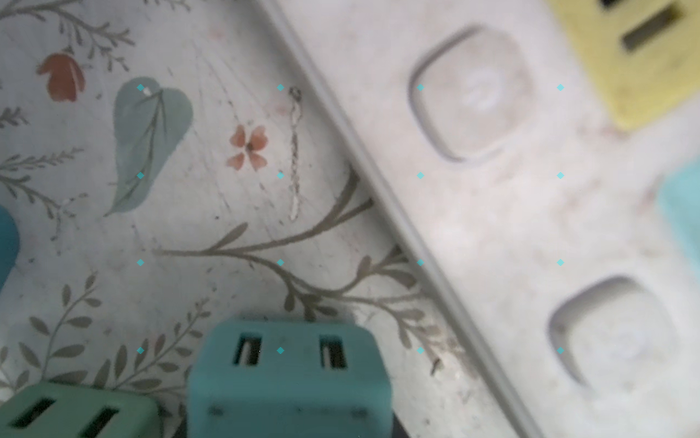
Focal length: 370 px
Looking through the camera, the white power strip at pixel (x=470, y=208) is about 6.2 centimeters away.
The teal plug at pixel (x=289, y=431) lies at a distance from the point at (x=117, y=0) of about 9.7 centimeters.
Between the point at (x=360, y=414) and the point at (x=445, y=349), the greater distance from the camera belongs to the point at (x=445, y=349).
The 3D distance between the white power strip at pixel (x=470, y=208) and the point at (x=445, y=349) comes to 4.8 centimeters.
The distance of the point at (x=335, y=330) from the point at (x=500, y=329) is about 3.6 centimeters.
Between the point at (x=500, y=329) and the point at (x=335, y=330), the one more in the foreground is the point at (x=500, y=329).
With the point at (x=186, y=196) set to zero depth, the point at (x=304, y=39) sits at -3.2 centimeters.
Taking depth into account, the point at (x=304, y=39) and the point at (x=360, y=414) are 6.2 centimeters apart.
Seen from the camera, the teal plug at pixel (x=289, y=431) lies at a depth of 6.9 centimeters.
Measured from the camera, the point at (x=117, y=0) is 7.9 centimeters away.
